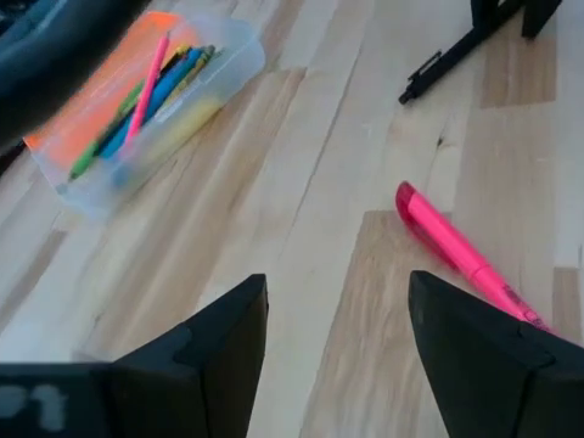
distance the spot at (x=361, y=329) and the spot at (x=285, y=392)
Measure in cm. ~4.6 cm
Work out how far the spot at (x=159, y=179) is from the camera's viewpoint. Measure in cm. ~33.3 cm
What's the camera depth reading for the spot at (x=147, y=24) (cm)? ~50.6 cm
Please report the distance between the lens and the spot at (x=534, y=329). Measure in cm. ~7.0 cm
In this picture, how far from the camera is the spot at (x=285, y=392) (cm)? ~18.0 cm
